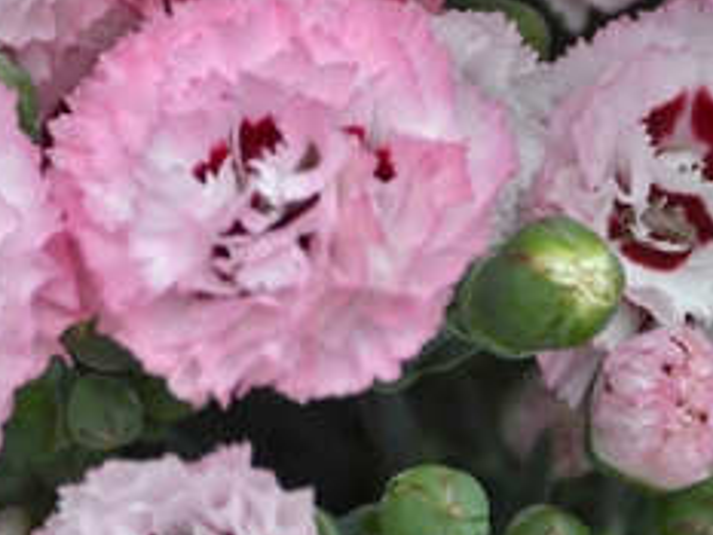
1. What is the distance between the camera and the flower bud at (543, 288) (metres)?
Depth: 0.266 m.
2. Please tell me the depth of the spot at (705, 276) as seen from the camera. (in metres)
0.284 m, roughly.
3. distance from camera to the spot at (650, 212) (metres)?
I'd say 0.289 m.
